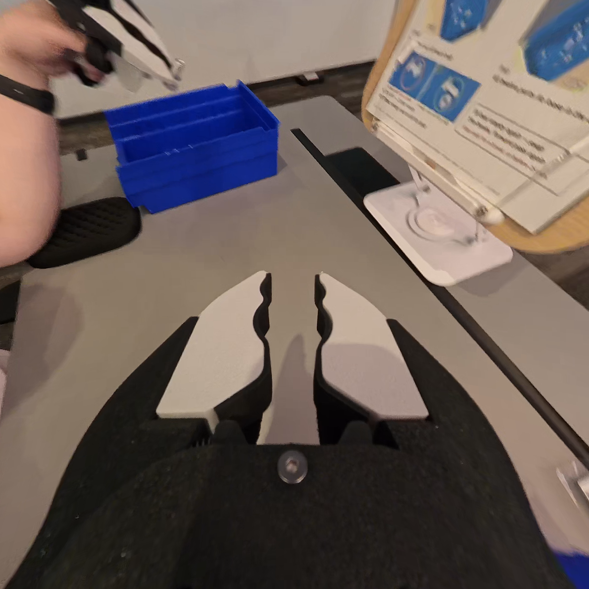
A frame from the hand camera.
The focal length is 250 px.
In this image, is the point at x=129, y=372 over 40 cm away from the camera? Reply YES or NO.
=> NO.
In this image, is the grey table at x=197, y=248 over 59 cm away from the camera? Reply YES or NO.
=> NO.
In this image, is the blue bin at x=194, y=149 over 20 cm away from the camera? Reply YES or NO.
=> YES.
